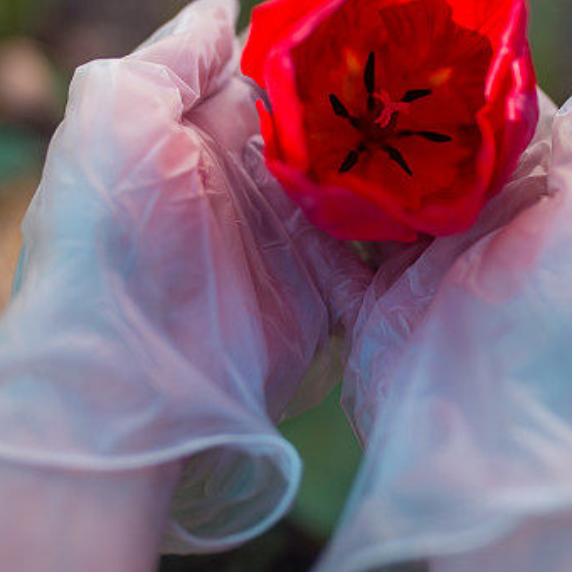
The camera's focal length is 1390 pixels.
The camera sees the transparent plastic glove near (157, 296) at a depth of 37.3 cm.
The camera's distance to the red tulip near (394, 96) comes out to 40.1 cm.
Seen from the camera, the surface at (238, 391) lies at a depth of 37.4 cm.
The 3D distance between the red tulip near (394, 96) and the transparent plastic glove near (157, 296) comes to 8.8 cm.
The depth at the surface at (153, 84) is 38.2 cm.
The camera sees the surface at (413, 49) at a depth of 40.1 cm.
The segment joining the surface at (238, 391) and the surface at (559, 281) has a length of 9.1 cm.
